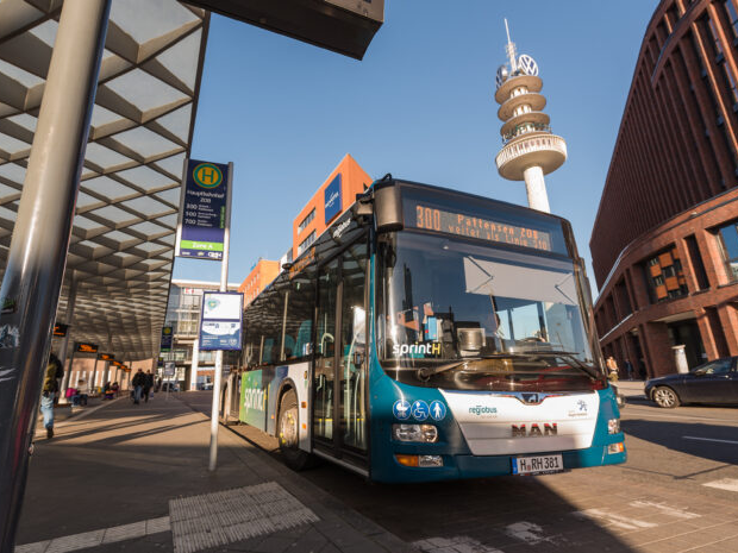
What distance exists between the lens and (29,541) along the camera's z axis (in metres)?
3.30

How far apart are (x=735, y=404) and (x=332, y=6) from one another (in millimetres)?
13342

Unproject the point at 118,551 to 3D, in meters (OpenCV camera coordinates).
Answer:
(-1.84, 2.03, 3.06)

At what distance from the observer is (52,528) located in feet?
11.8

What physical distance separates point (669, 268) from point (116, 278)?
1341 inches

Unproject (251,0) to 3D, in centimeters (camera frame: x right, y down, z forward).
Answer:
(-81, -192, 287)

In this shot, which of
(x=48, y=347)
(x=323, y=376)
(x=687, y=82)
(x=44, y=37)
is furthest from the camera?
(x=687, y=82)

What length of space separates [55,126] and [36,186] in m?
0.34

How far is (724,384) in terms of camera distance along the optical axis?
10241 mm

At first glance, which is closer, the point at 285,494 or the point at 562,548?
the point at 562,548

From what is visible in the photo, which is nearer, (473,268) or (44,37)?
(473,268)

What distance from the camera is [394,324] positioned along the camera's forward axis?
379cm

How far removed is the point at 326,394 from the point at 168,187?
13961mm

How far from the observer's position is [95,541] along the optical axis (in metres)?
3.25

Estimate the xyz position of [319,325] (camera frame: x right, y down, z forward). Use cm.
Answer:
(-65, 65, 547)

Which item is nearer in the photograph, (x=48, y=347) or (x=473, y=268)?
(x=48, y=347)

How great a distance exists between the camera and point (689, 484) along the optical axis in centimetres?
443

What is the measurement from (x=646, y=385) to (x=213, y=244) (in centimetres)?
1309

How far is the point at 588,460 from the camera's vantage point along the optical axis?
12.2ft

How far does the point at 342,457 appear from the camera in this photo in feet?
14.3

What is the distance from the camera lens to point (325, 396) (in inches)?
198

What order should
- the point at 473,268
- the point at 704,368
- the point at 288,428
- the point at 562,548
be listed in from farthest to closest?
the point at 704,368, the point at 288,428, the point at 473,268, the point at 562,548

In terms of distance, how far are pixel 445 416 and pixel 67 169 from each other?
3.09m
